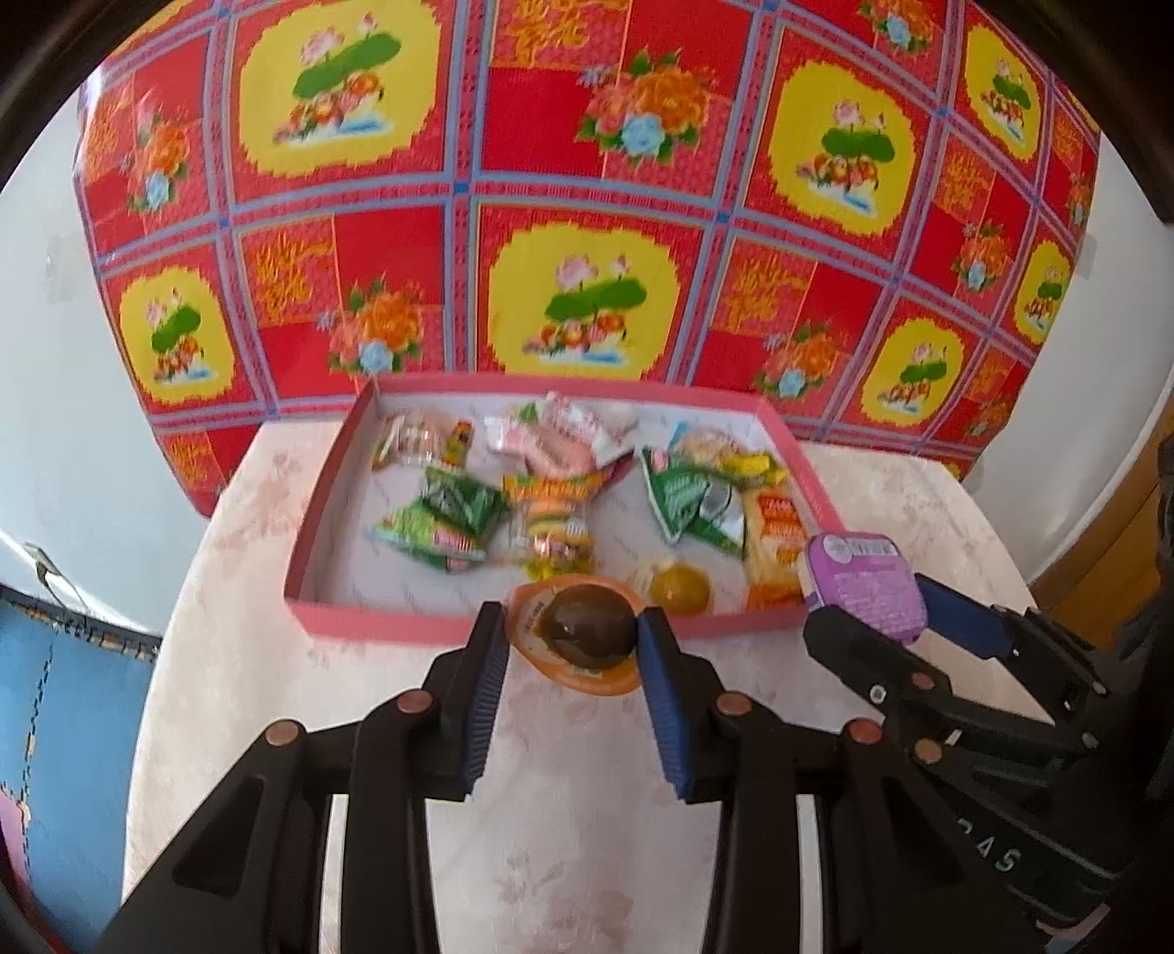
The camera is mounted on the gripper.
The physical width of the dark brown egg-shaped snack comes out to 25 mm.
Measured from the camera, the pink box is 196 mm away.
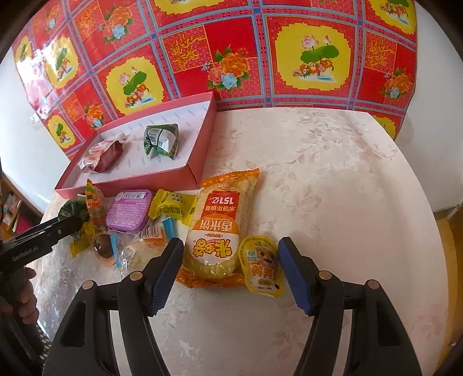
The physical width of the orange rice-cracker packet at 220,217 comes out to 38 mm.
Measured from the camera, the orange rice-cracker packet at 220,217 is 121 mm away.
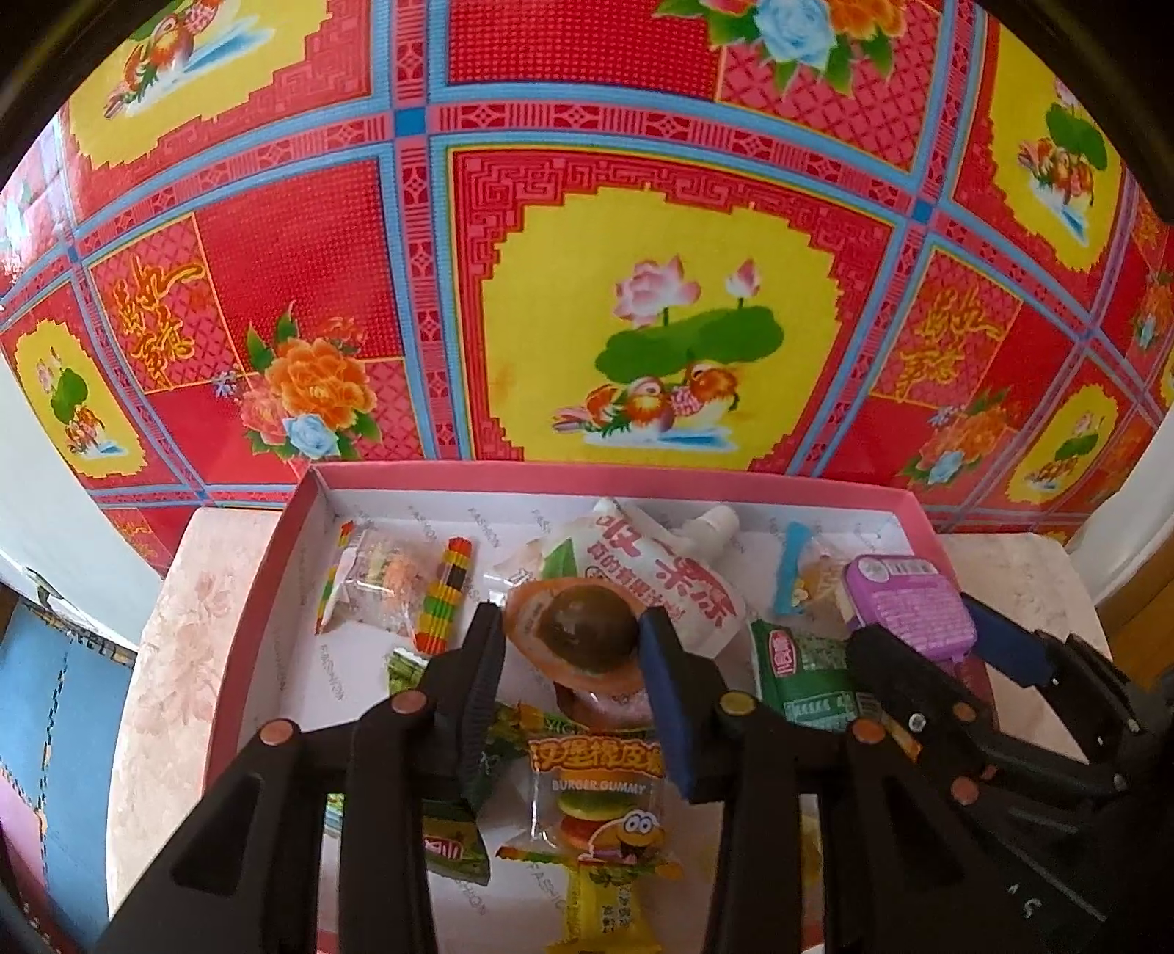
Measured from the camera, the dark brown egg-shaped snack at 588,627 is 113 mm away.
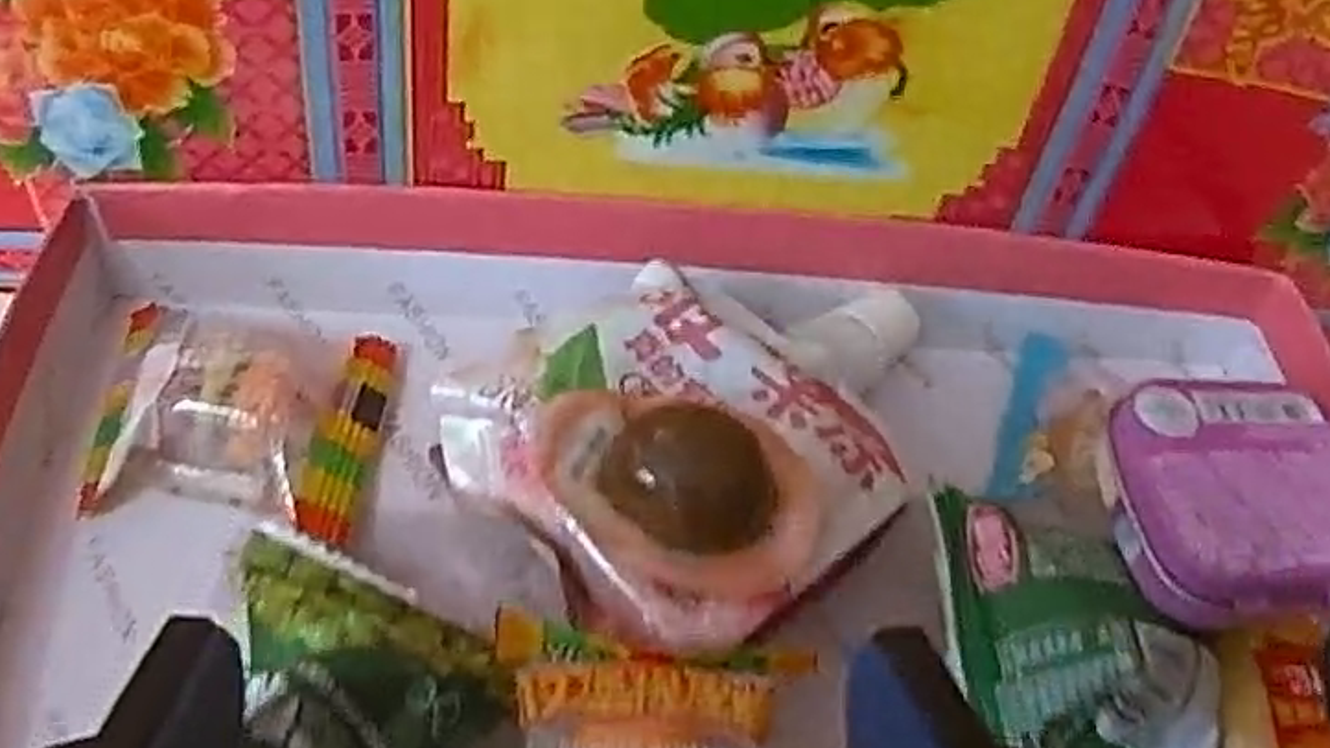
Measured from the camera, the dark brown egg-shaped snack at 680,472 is 171 mm away.
